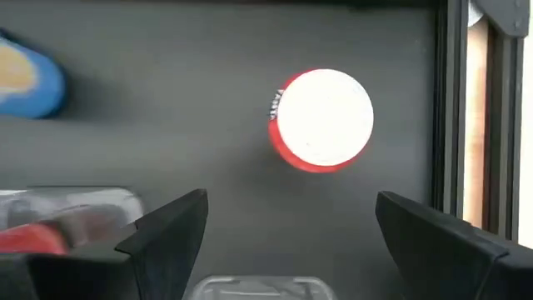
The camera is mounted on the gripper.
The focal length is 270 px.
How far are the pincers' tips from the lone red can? 6.3 cm.
